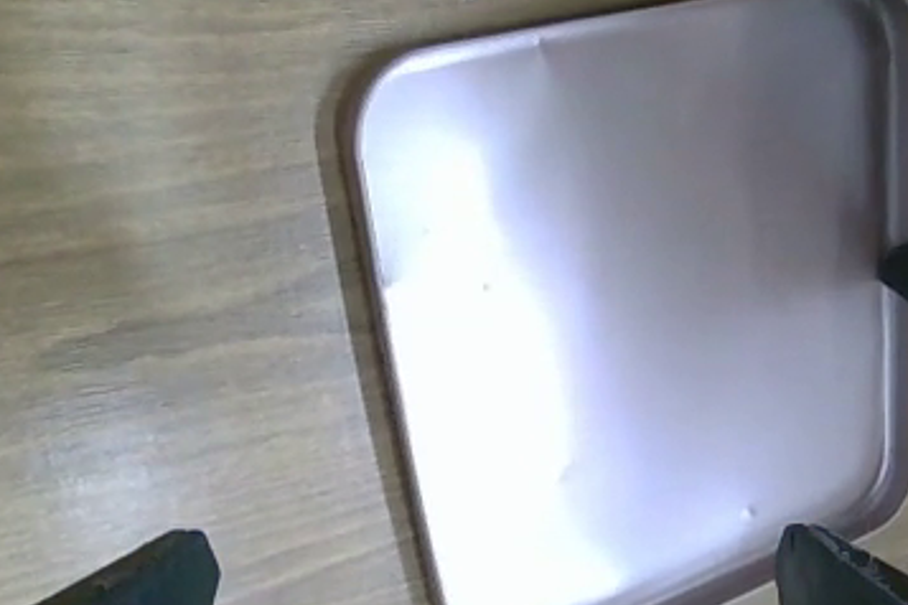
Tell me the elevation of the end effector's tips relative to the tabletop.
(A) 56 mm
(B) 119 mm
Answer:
B
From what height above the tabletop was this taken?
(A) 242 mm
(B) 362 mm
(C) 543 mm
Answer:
A
